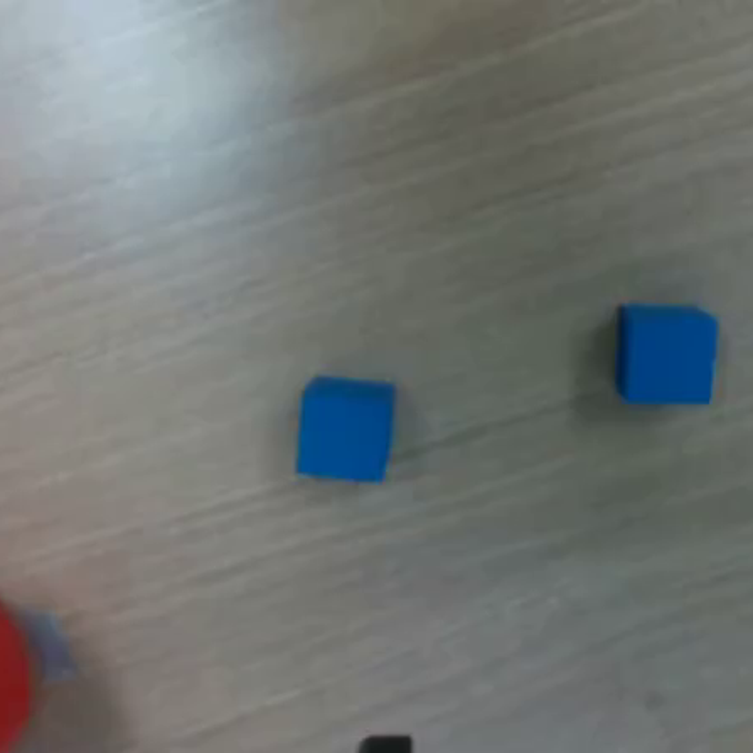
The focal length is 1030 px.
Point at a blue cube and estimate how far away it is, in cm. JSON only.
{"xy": [346, 421], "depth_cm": 29.9}
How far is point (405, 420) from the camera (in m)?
0.326
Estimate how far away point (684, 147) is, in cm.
30.8
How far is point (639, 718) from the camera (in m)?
0.354
